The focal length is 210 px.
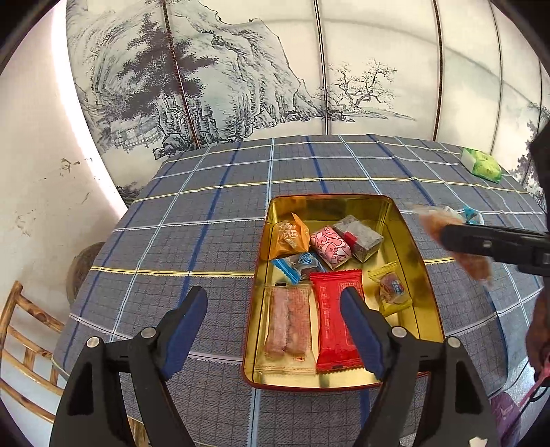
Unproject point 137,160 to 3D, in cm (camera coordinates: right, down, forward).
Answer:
(-58.7, -31.8, 73.6)

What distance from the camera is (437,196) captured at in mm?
338

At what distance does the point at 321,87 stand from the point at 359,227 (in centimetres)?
61.5

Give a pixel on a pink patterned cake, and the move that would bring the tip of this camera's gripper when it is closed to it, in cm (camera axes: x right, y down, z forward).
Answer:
(330,246), offset (6.9, -2.0, 11.8)

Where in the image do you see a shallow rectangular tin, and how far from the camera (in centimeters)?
(423, 275), 17.9 centimeters

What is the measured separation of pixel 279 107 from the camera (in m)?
0.659

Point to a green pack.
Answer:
(483, 167)

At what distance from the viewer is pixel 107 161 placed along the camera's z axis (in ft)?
2.317

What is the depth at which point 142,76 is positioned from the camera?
493 mm

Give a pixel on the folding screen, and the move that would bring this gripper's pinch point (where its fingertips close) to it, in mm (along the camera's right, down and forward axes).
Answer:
(241, 86), offset (-112, -540, 463)

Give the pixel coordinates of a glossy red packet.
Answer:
(335, 327)

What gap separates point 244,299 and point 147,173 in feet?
2.731

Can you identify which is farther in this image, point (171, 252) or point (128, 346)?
point (171, 252)

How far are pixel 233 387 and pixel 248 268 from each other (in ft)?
0.497

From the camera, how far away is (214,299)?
0.800 feet

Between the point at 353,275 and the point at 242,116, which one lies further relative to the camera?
the point at 242,116

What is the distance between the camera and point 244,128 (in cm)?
70.9

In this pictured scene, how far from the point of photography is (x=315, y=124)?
2.318ft

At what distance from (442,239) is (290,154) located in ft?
1.497

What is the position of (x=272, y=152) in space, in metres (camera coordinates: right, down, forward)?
(-0.003, -0.215, 0.535)

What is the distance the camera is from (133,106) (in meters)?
0.568

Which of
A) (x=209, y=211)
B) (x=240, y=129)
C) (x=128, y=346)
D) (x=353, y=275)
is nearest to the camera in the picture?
(x=128, y=346)

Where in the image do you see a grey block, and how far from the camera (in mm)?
[359, 237], 251 mm
